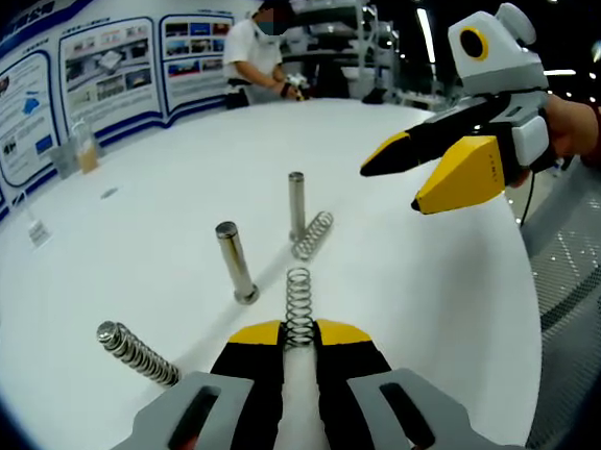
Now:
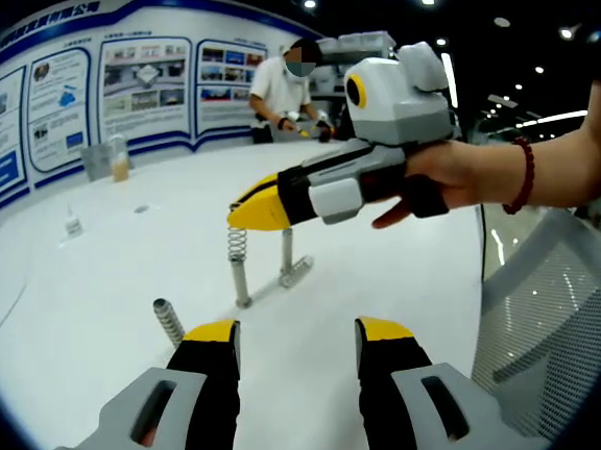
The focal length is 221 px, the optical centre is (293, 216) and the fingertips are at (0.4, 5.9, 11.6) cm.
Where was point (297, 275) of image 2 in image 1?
[315, 240]
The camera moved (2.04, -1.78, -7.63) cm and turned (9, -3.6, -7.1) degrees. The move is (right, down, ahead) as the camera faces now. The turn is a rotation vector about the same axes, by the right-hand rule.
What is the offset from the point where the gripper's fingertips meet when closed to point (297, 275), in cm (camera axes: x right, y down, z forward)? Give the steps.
In image 1: (315, 240)
Lens distortion: small
Without the rotation = (315, 240) rotated by (-9, 3.6, 7.1) degrees = (325, 280)
Shift in x = 325 - 297 = 28 px
Pixels from centre = 325 - 293 = 32 px
Depth = (focal length × move right - pixels from centre × move ahead) / shift = (221 × 2.04 - 32 × (-7.63)) / 28 = (450.84 - (-244.16)) / 28 = 695 / 28 = 24.8 cm
Right of the camera ≈ 0.5 cm
Down from the camera ≈ 6.8 cm
From the fingertips = (right, down, depth) - fingertips = (0.5, 6.8, 24.8) - (0.4, 5.9, 11.6) = (0.1, 0.9, 13.2) cm
Between the fingers? no
